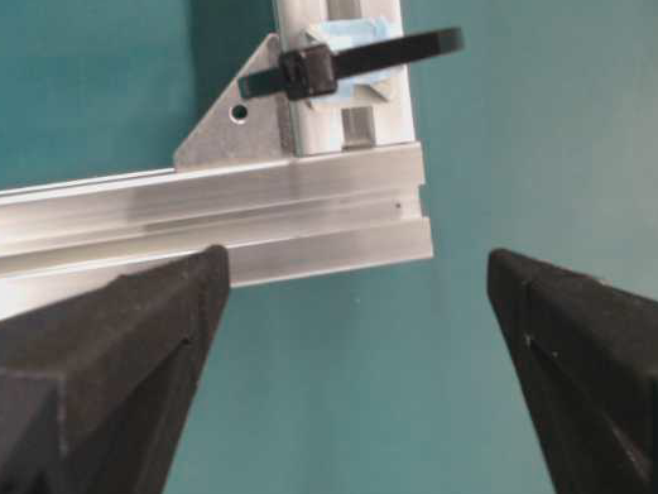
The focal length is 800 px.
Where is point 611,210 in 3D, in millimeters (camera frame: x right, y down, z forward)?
(83, -11, 235)

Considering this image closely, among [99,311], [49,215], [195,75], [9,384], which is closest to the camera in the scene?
[9,384]

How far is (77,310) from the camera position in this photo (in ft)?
0.39

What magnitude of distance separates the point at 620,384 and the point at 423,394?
0.14 meters

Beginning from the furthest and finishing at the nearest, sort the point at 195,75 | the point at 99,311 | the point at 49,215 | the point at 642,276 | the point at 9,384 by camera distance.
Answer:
1. the point at 642,276
2. the point at 195,75
3. the point at 49,215
4. the point at 99,311
5. the point at 9,384

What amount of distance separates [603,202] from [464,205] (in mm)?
42

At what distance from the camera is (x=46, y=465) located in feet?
0.30

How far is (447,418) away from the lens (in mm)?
242

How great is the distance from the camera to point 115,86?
0.21m

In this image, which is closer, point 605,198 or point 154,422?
point 154,422

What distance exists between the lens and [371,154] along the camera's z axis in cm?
19.4

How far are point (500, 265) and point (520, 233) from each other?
81mm

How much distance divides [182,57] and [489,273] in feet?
0.34

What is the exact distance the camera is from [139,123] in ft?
0.71

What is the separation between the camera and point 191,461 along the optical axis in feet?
0.77

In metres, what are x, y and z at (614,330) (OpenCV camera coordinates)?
(0.039, 0.011, 0.109)

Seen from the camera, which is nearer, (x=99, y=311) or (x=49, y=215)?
(x=99, y=311)

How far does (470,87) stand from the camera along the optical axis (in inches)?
8.82

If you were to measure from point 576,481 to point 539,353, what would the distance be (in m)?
0.02

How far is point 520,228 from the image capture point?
23.3 cm

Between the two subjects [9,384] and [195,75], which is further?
[195,75]

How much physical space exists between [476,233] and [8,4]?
0.14m

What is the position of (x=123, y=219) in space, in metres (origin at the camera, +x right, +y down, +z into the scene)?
(-0.049, -0.007, 0.191)
